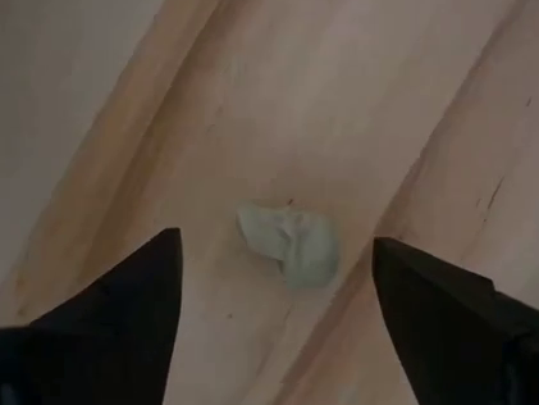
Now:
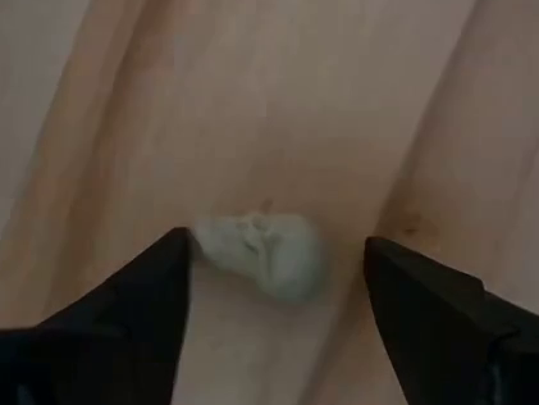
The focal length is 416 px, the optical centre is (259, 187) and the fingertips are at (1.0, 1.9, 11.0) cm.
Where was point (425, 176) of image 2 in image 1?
[420, 193]
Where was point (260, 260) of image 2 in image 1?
[291, 247]
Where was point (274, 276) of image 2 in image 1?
[302, 261]
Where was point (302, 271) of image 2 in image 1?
[324, 258]
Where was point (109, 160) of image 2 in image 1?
[159, 148]
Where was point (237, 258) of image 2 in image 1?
[269, 244]
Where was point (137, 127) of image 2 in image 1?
[189, 121]
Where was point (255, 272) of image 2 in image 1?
[284, 257]
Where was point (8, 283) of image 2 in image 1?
[39, 264]
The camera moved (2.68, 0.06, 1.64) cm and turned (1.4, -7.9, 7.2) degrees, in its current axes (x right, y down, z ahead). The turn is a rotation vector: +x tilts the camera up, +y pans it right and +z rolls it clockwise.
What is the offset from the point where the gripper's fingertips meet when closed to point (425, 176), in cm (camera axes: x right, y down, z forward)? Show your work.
Match in image 1: (420, 193)
Lens distortion: small
Without the rotation = (420, 193) rotated by (-1.4, 7.9, -7.2) degrees = (490, 179)
Parallax in x = 490 - 425 = 65 px
Pixels from centre = 490 - 259 = 231 px
Depth = (focal length * move right - pixels from centre * move ahead) / parallax = (416 * 2.68 - 231 * 1.64) / 65 = (1114.88 - 378.84) / 65 = 736.04 / 65 = 11.3 cm
Right of the camera = (x - centre x) * depth / focal length = (425 - 259) * 11.3 / 416 = 4.5 cm
Down from the camera = (y - centre y) * depth / focal length = (176 - 187) * 11.3 / 416 = -0.3 cm
From the fingertips = (right, down, depth) - fingertips = (4.5, -0.3, 11.3) - (1.0, 1.9, 11.0) = (3.5, -2.2, 0.3) cm
Is that point where the fingertips would close? no
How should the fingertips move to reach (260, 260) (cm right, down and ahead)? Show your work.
Match in image 1: (291, 247)
Lens distortion: small
Without the rotation = (291, 247) rotated by (-1.4, 7.9, -7.2) degrees = (358, 251)
Parallax in x = 358 - 260 = 98 px
Pixels from centre = 358 - 259 = 99 px
Depth = (focal length * move right - pixels from centre * move ahead) / parallax = (416 * 2.68 - 99 * 1.64) / 98 = (1114.88 - 162.36) / 98 = 952.52 / 98 = 9.7 cm
Right of the camera = (x - centre x) * depth / focal length = (260 - 259) * 9.7 / 416 = 0.0 cm
Down from the camera = (y - centre y) * depth / focal length = (260 - 187) * 9.7 / 416 = 1.7 cm
From the fingertips = (right, down, depth) - fingertips = (0.0, 1.7, 9.7) - (1.0, 1.9, 11.0) = (-1.0, -0.2, -1.3) cm
Is that point where the fingertips would close? yes
